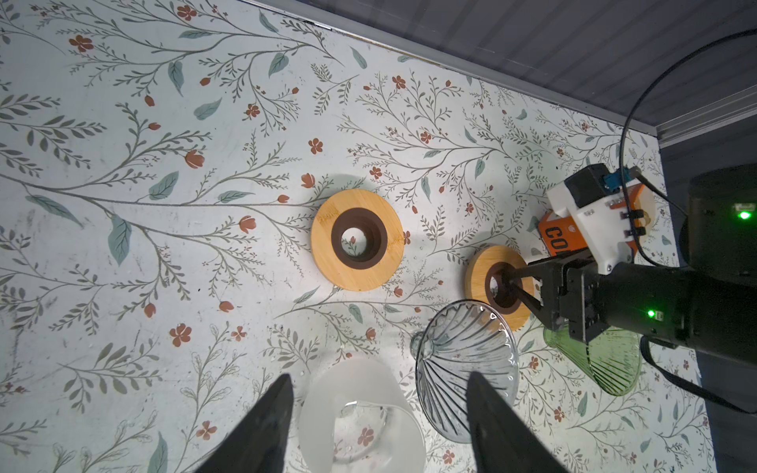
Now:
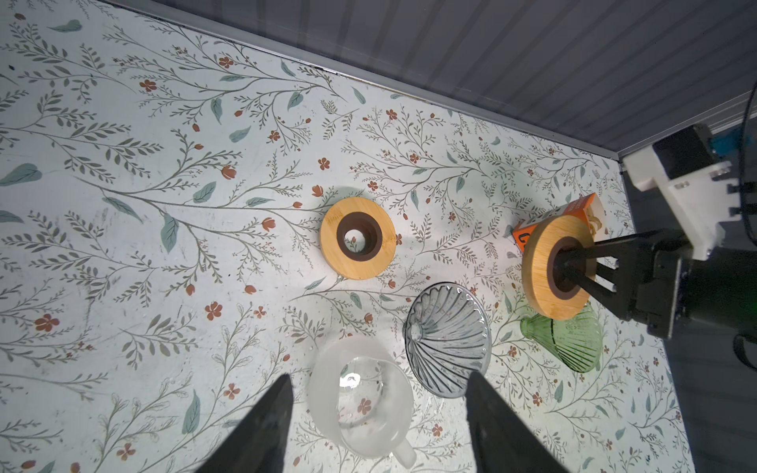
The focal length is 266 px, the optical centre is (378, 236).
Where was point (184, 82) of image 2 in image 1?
[130, 39]
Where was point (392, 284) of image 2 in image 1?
[398, 292]
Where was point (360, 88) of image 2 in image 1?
[361, 49]
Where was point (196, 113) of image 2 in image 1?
[149, 82]
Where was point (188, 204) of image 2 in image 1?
[143, 202]
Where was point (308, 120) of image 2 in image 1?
[295, 89]
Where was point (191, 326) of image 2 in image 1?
[152, 355]
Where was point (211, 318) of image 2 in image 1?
[177, 344]
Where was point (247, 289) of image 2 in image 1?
[222, 306]
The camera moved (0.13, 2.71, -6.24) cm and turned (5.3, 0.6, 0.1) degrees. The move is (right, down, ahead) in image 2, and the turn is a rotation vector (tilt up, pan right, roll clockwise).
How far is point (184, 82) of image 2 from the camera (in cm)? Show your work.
In image 1: (130, 39)
Lens distortion: small, but non-square pixels can throw off triangulation
Depth by eye ≈ 32.4 cm
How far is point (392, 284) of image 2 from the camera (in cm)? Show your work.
In image 1: (398, 292)
Lens distortion: small
Without the rotation = (398, 292) rotated by (-5.3, -0.6, -0.1) degrees = (396, 318)
Disparity in y = 318 - 284 = 34 px
Pixels from centre = 318 - 236 = 82 px
Depth = (focal length * move down - pixels from centre * move ahead) / disparity = (266 * 2.71 - 82 * (-6.24)) / 34 = (720.86 - (-511.68)) / 34 = 1232.54 / 34 = 36.3 cm
